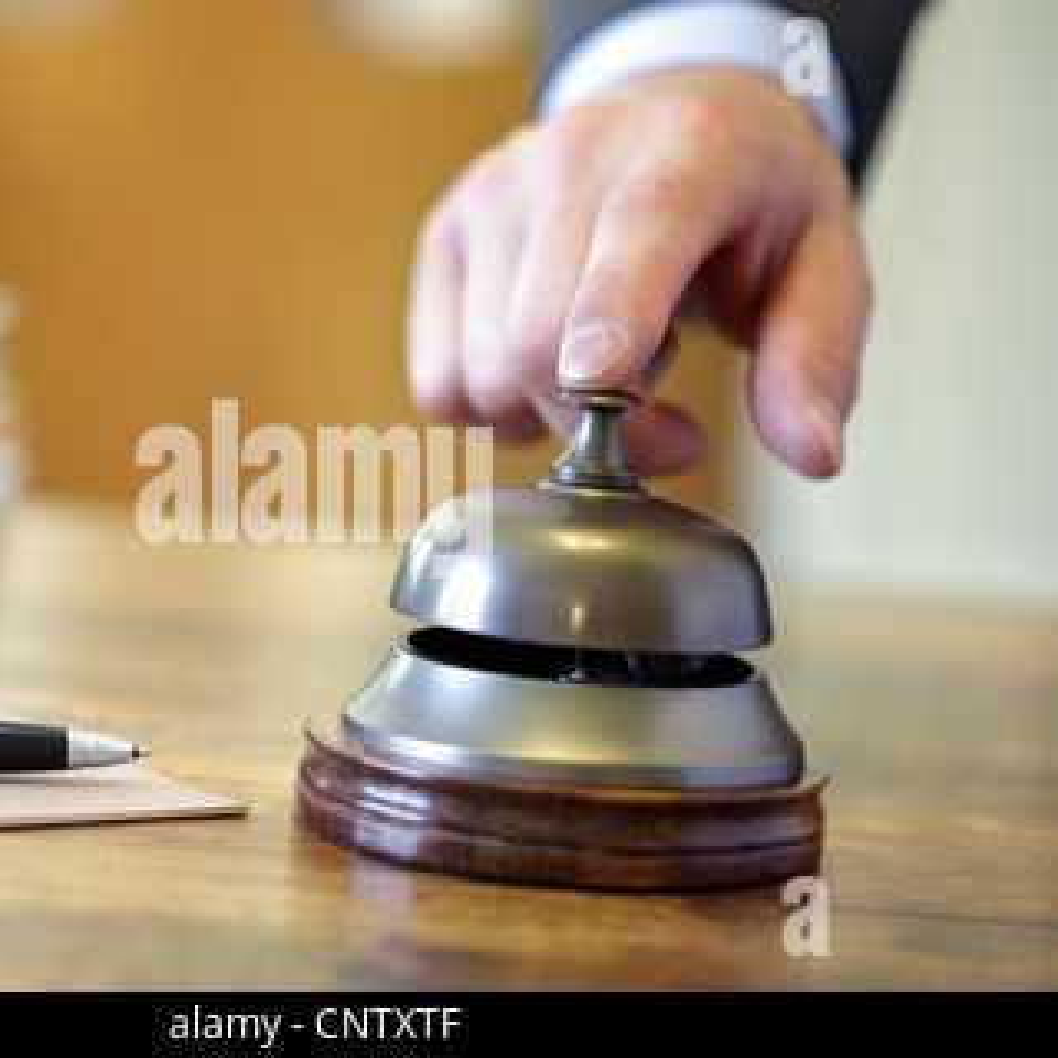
1. Distance of pixel (669, 636) relative to the wooden bell base at (553, 821)?
(A) 2.9 in
(B) 1.7 in
(C) 0.6 in
(D) 1.0 in
(B) 1.7 in
2. What is the distance between pixel (547, 834) and pixel (507, 596), measured point to point?
(A) 1.8 in
(B) 3.5 in
(C) 6.8 in
(D) 13.0 in
(A) 1.8 in
3. Give the depth of the wooden bell base at (553, 821) relative to the camera.
(A) 20.4 in
(B) 12.7 in
(C) 7.9 in
(D) 32.8 in
(A) 20.4 in
4. Give me the depth of pixel (626, 137).
(A) 47.0 in
(B) 27.4 in
(B) 27.4 in
5. Estimate how far from the lens pixel (669, 636) is.
(A) 20.9 in
(B) 11.9 in
(A) 20.9 in
6. From where this photo was taken, how far away is pixel (547, 834)?
(A) 20.5 in
(B) 11.1 in
(C) 37.6 in
(D) 69.0 in
(A) 20.5 in
7. What's the range from the camera to pixel (507, 596)?
(A) 43.9 in
(B) 91.9 in
(C) 21.0 in
(C) 21.0 in
